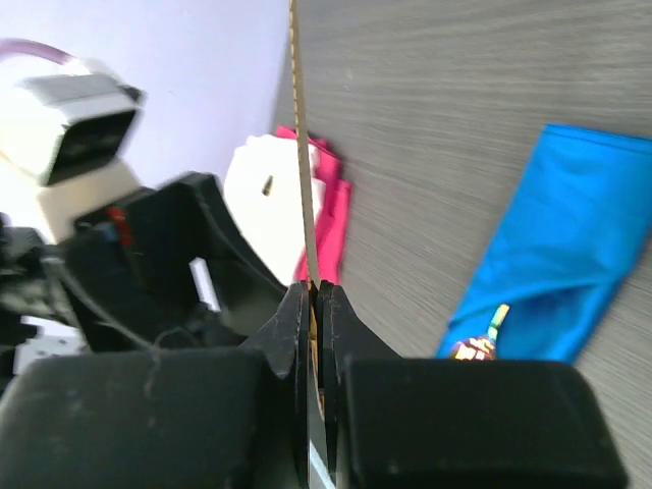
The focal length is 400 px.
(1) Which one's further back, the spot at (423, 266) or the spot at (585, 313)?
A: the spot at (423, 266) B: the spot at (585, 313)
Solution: A
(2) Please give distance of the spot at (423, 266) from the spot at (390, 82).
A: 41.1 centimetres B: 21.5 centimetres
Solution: B
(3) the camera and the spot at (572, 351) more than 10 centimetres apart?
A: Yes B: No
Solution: A
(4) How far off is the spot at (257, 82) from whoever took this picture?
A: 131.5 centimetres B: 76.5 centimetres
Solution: B
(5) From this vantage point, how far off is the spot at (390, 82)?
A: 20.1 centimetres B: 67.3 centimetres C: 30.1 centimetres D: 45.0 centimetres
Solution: D
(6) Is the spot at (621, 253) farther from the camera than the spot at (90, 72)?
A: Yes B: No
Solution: A
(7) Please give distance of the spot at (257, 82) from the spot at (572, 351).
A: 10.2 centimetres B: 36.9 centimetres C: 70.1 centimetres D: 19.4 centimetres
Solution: C
